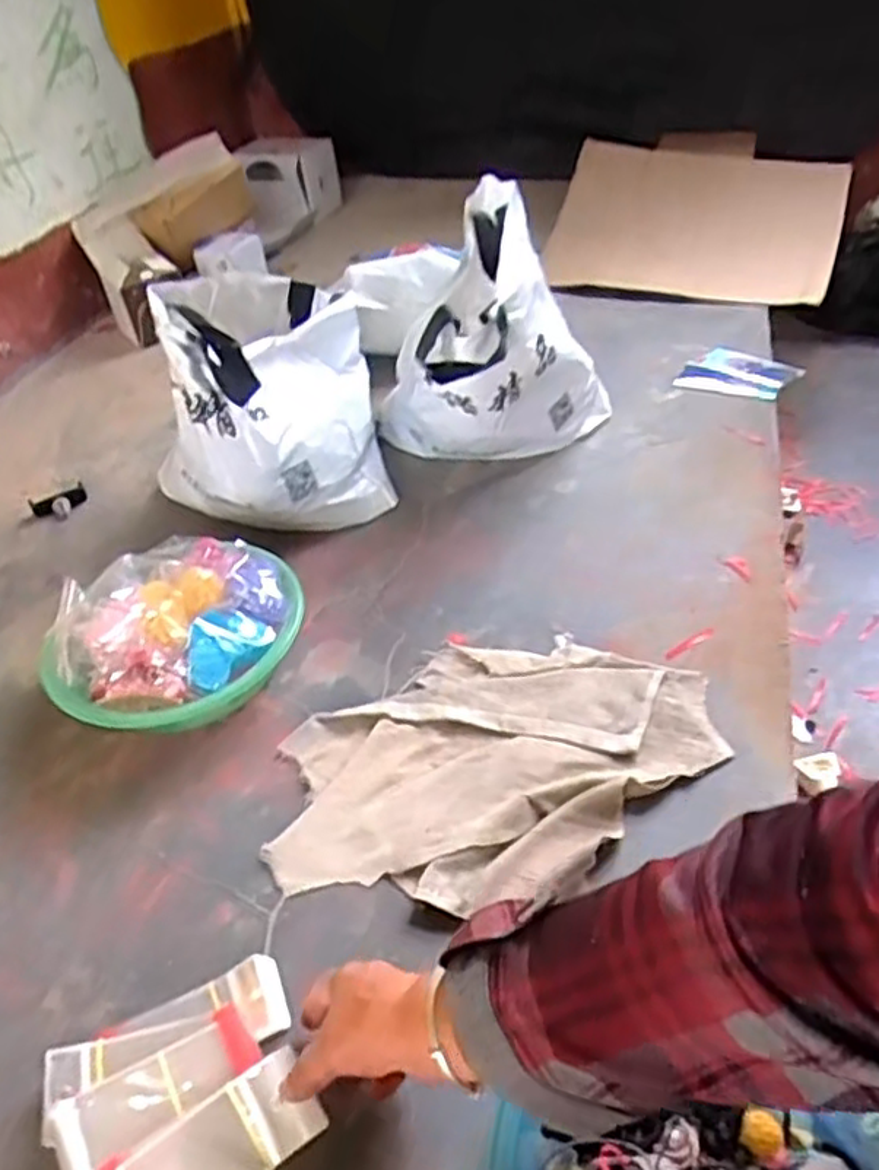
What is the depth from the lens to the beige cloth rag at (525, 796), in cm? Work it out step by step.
Opposite edges: (299, 775), (733, 752)
Physical size parallel to the image plane ≈ 36.8 cm
Size in pixels = √((733 - 299)² + (775 - 752)²) = 435 px
Focal length ≈ 840 px
Distance = focal length × physical size / size in pixels = 840 × 36.8 / 435 = 71.1 cm
